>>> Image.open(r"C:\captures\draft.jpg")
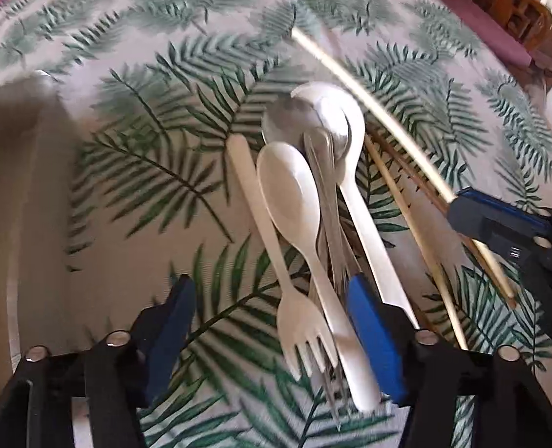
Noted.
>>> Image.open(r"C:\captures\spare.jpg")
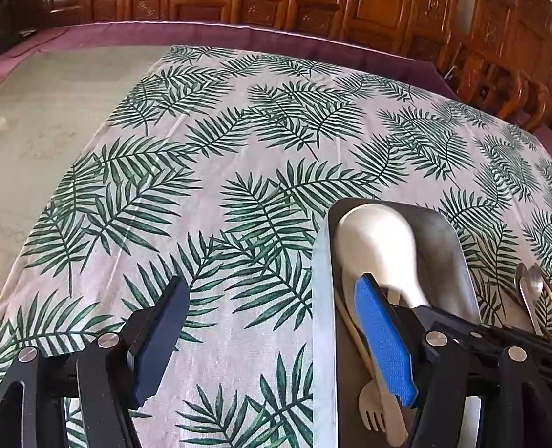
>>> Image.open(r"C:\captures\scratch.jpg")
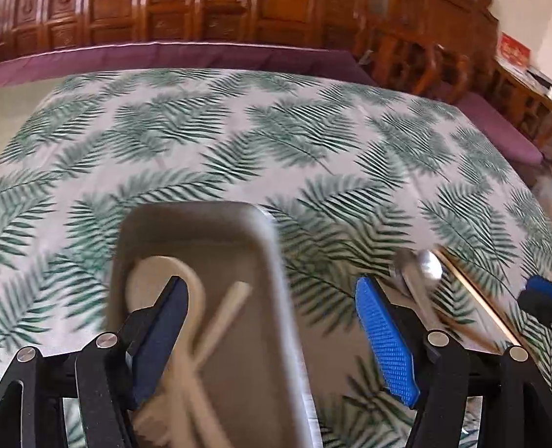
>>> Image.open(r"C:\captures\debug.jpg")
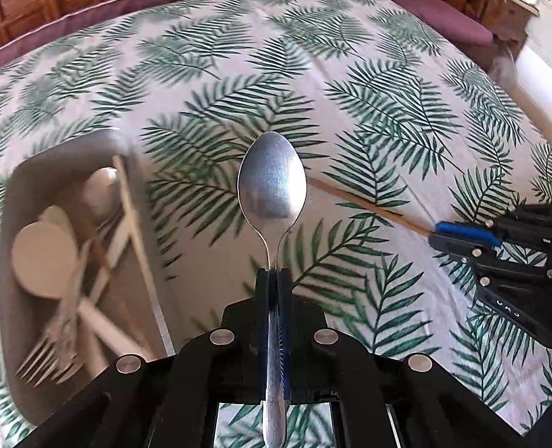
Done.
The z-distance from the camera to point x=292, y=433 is 16.1 centimeters.
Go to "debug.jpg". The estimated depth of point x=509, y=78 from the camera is 118.7 centimeters.
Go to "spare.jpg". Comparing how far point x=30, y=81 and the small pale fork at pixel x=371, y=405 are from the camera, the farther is point x=30, y=81.
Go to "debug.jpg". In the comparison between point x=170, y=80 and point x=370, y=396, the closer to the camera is point x=370, y=396.
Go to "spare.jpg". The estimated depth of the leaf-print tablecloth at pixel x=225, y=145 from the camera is 33.2 centimeters.
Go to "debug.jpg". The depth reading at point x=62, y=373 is 14.3 centimeters.
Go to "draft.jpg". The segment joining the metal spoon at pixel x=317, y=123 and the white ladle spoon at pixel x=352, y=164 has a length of 3.6 centimeters.
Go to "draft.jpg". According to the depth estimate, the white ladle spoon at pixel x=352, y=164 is 18.0 centimeters from the camera.
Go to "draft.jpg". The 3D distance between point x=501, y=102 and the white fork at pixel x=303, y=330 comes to 37.6 centimeters.
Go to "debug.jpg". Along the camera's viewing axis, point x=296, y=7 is 44.5 centimeters out.
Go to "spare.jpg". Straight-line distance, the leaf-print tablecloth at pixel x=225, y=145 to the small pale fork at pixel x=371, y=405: 29.6 centimeters.
